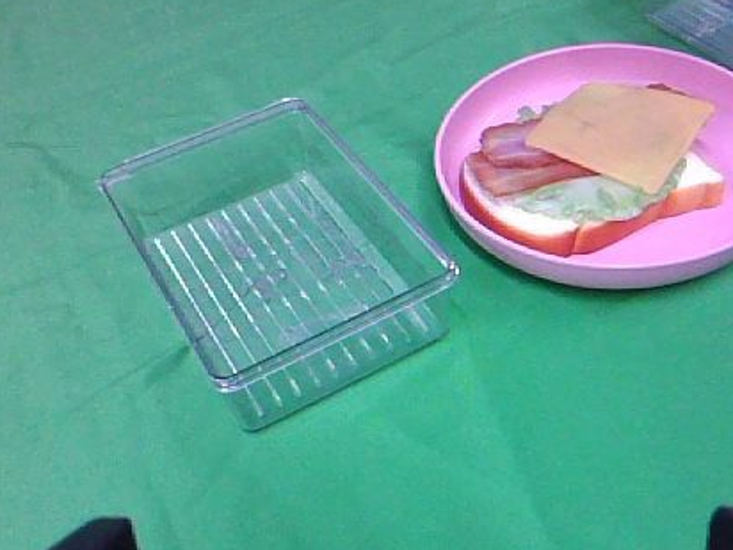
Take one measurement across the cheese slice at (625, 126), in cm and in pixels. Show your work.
Physical span ≈ 8.4 cm
Edge pixels: (561, 103), (688, 150)
Span in pixels = √((688 − 561)² + (150 − 103)²) = 135 px
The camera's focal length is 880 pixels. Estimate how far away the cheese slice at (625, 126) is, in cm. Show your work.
Distance from the camera = focal length × physical span ÷ span in pixels = 880 × 8.4 ÷ 135 = 54.8 cm
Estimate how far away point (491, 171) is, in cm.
50.7
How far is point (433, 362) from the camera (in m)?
0.460
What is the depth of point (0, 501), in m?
0.424
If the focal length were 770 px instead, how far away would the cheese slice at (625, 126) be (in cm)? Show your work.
Distance from the camera = focal length × physical span ÷ span in pixels = 770 × 8.4 ÷ 135 = 47.9 cm
